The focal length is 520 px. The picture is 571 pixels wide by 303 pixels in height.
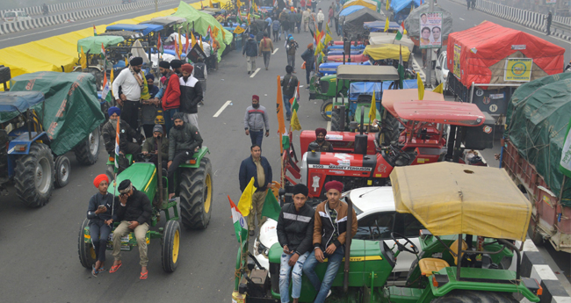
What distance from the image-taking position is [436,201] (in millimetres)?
4891

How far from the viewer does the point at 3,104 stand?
30.6 feet

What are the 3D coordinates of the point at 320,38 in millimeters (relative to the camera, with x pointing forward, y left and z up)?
(21547, -1425, 4655)

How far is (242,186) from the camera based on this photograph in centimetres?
898

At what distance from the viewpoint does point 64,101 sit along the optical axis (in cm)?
1112

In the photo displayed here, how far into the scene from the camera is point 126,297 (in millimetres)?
7176

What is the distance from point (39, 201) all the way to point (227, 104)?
372 inches

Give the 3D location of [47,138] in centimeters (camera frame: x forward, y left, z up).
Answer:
(1062, 481, 27)

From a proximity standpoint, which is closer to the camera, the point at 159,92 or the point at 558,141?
the point at 558,141

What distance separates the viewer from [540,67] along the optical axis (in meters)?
13.7

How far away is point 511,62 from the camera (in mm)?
13836

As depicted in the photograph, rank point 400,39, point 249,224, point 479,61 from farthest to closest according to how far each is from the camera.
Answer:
point 400,39
point 479,61
point 249,224

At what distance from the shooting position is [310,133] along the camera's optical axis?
1127 cm

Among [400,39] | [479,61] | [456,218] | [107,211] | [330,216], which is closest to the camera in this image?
[456,218]

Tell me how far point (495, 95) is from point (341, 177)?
706 centimetres

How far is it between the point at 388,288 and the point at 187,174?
4047 millimetres

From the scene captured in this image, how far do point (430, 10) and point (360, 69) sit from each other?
27.5 ft

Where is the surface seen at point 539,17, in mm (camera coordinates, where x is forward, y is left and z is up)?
(37125, -17999, 9512)

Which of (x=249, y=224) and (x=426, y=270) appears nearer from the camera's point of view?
(x=426, y=270)

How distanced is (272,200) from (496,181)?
268cm

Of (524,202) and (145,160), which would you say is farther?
(145,160)

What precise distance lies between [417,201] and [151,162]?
4.96 m

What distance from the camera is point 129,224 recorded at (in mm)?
7285
